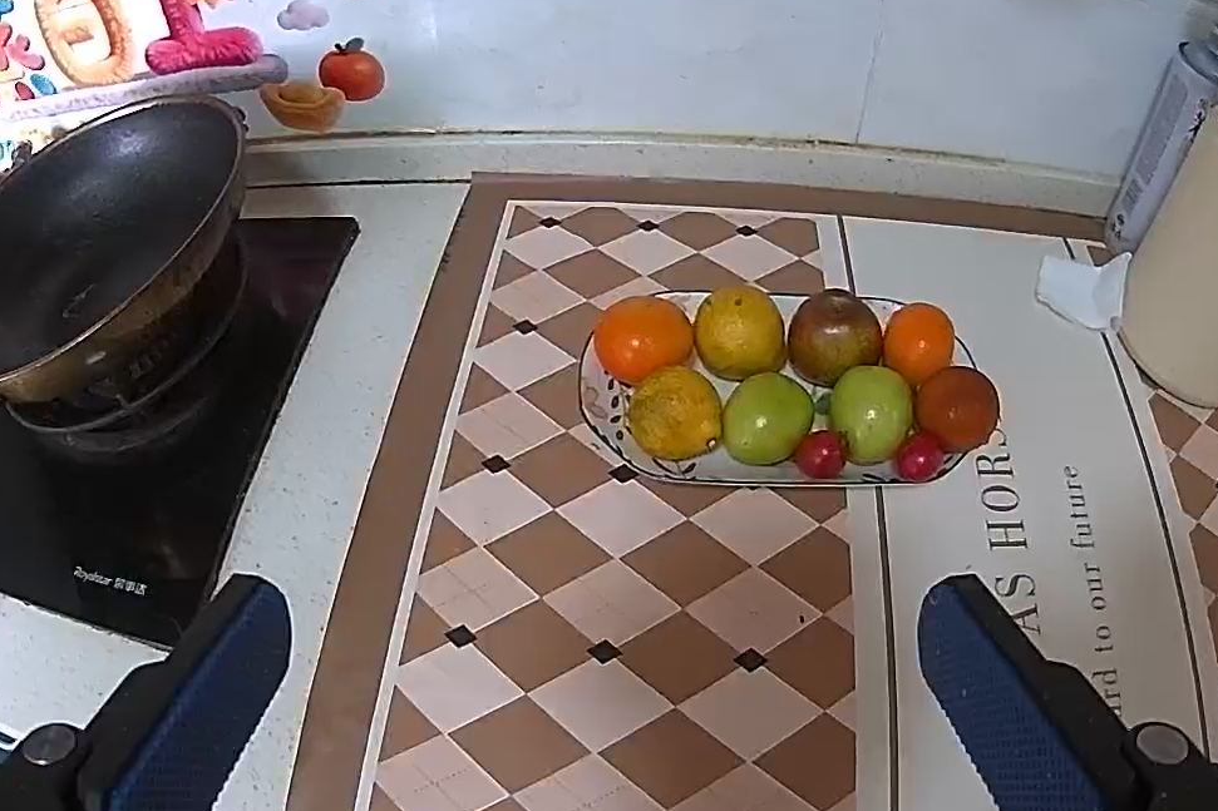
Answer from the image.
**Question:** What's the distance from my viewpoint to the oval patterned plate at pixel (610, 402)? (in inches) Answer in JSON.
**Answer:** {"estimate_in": 19.5}

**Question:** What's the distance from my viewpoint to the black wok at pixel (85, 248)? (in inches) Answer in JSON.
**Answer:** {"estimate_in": 21.6}

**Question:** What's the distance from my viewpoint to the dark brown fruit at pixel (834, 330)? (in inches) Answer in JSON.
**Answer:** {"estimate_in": 18.6}

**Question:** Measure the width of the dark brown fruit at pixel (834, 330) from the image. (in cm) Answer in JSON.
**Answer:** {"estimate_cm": 6.3}

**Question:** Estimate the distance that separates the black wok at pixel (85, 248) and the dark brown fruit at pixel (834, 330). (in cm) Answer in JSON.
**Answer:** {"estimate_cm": 59.8}

